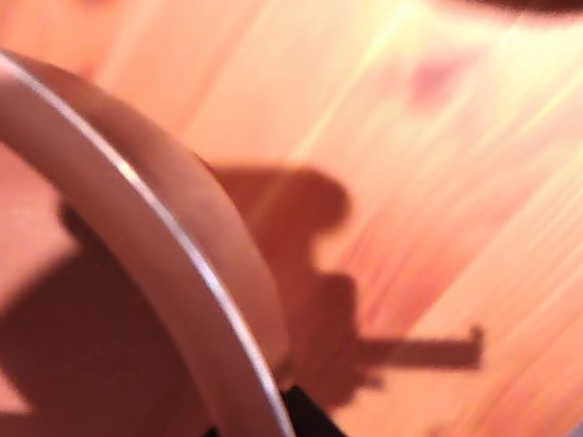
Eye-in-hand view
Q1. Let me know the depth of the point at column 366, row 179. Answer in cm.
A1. 30.9 centimeters.

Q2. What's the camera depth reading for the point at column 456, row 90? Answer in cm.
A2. 29.6 centimeters.

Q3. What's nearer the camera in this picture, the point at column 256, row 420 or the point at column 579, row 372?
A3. The point at column 256, row 420.

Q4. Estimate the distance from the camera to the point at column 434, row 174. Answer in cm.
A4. 30.5 centimeters.

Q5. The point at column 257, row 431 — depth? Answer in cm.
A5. 8.7 centimeters.

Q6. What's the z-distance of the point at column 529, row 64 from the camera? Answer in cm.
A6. 29.0 centimeters.

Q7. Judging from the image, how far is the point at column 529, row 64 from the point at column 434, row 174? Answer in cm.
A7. 5.8 centimeters.

